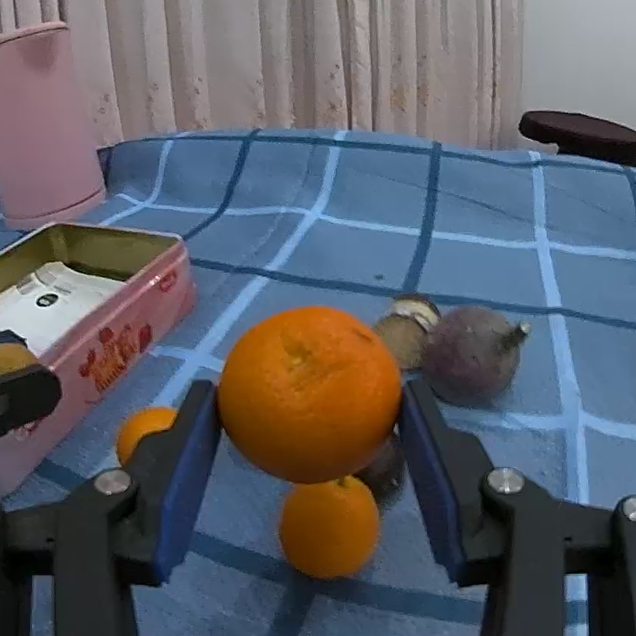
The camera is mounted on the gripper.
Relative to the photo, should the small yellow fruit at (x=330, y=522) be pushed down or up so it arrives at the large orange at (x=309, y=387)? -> up
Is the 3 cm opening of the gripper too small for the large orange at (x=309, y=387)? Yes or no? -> yes
